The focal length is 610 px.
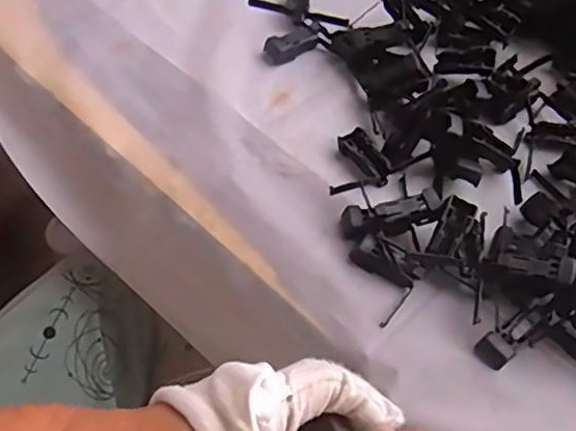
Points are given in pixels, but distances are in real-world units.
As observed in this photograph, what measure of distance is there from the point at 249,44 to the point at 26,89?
178 mm

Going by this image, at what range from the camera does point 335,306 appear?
38.4 centimetres

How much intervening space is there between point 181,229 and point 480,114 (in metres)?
0.245

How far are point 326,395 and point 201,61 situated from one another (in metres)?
0.333

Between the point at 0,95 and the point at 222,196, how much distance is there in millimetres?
209

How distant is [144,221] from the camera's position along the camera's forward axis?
1.446 ft

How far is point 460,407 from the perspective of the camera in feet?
1.136

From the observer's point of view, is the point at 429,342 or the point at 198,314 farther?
the point at 198,314

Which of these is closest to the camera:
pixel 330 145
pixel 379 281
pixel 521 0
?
pixel 379 281

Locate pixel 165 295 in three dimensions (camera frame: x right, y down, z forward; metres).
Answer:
(-0.084, 0.056, 0.421)

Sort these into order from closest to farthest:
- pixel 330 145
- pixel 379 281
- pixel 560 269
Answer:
pixel 560 269, pixel 379 281, pixel 330 145

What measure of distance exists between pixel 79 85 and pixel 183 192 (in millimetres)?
129

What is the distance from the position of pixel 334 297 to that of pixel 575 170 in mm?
207

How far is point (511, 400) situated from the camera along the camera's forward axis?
13.71 inches

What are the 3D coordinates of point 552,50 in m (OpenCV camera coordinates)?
(0.228, -0.141, 0.526)

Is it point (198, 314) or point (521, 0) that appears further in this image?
point (521, 0)

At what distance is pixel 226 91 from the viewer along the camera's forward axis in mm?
492

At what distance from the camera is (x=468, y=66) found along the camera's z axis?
492 millimetres

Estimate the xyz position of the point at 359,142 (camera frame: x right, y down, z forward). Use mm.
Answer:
(53, -53, 453)

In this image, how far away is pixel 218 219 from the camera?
0.422 m

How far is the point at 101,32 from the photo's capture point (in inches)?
20.19

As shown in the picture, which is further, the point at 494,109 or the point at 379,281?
the point at 494,109

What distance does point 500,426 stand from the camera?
0.338 m
